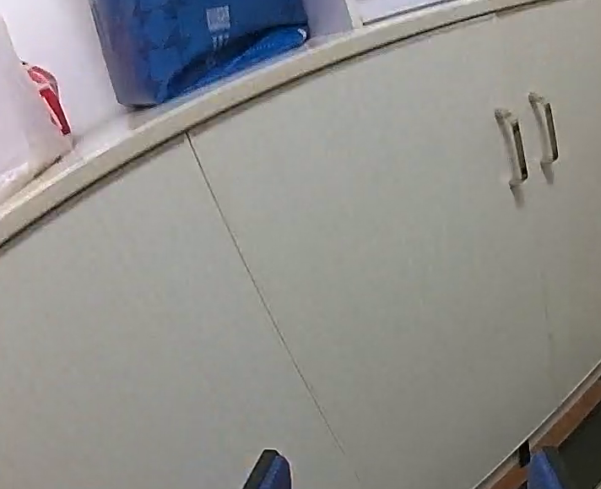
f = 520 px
3D dist pixel [525, 24] to pixel [422, 354]: 43.6 cm
depth at pixel [422, 354]: 61.2 cm
measured depth of pixel [136, 477]: 45.9 cm
which nearer pixel [525, 24] vs pixel [591, 290]: pixel [525, 24]
farther from viewpoint pixel [463, 29] vs pixel [435, 429]: pixel [435, 429]
pixel [95, 42] distance from lens: 77.4 cm
